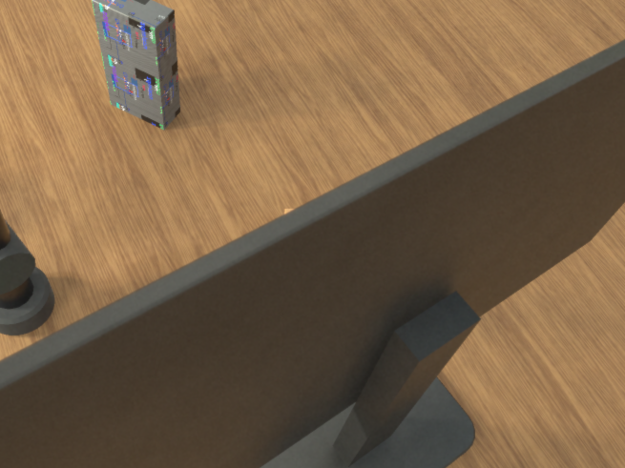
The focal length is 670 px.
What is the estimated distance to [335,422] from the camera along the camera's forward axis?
26.27 inches

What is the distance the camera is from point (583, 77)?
0.937 feet

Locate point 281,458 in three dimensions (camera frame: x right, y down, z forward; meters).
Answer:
(-0.029, 0.217, 0.642)

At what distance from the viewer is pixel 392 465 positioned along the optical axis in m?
0.65

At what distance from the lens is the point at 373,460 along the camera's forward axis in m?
0.65

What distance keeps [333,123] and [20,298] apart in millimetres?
453

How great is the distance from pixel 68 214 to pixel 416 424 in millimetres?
455

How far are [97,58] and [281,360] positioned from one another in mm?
712

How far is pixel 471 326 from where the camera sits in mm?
441

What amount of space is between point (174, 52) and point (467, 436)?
53.8cm

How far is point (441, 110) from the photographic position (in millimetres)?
938

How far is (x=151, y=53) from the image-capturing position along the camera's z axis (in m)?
0.75

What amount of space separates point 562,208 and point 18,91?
703 mm

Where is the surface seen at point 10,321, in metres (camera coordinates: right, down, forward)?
(-0.300, 0.087, 0.658)

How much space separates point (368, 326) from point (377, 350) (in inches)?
2.76

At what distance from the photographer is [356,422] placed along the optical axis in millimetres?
568

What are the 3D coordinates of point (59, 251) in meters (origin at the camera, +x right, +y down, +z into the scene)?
(-0.283, 0.019, 0.744)

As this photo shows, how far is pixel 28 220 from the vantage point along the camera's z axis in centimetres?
76.0

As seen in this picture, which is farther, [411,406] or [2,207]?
[2,207]
